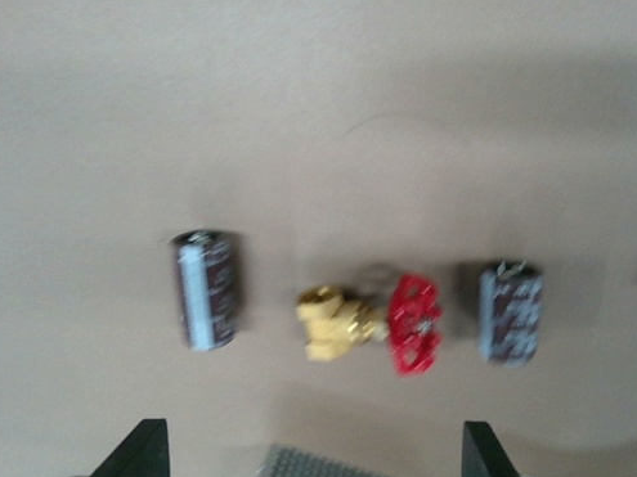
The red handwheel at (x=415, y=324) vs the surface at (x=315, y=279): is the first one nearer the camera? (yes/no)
Yes

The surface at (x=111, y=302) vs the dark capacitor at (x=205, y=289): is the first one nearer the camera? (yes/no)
No

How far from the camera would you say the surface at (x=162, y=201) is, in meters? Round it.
0.28 m

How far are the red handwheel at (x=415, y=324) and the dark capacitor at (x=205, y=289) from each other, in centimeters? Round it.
11 cm

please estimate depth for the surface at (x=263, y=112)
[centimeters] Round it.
26 cm

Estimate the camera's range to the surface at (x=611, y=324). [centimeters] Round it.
25 cm

